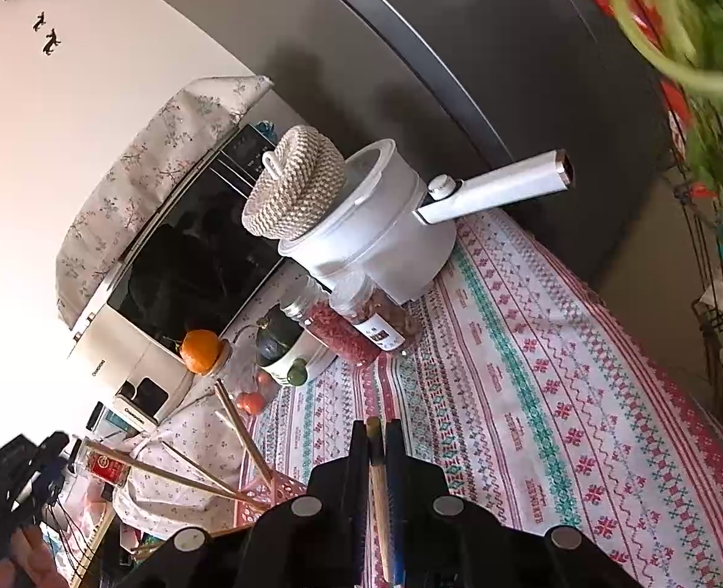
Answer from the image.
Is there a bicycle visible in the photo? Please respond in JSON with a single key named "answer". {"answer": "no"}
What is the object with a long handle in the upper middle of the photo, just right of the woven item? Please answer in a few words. A white pot
I want to know how far the white pot at pixel [384, 231] is from the camera. In cm, please. 47.9 centimetres.
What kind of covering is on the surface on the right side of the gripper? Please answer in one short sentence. The surface is covered with a cloth bearing red, green and white patterned stripes.
Ranking pixel [391, 145] and the point at pixel [567, 414] by distance from the camera, which comes out farther? Pixel [391, 145].
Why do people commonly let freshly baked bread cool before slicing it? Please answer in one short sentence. Cooling allows the crumb to set so that the bread slices cleanly.
